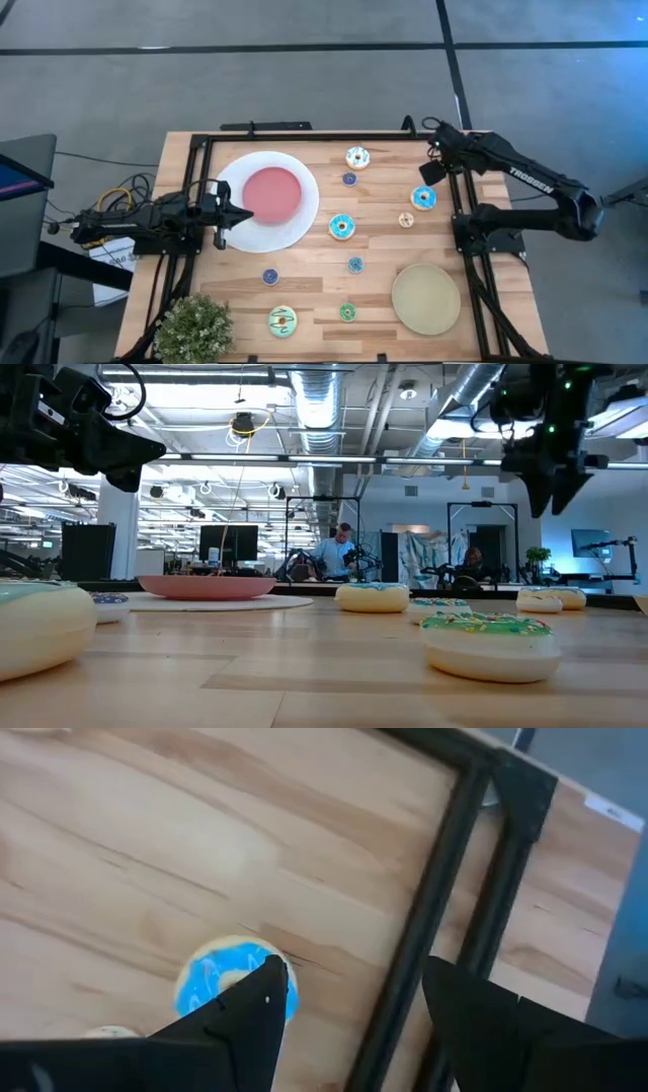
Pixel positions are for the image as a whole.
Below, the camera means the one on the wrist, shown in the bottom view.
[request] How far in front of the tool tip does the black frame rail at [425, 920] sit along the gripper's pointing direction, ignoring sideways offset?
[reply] It's 5.7 inches.
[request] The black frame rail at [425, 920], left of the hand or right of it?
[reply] Right, judging by the image.
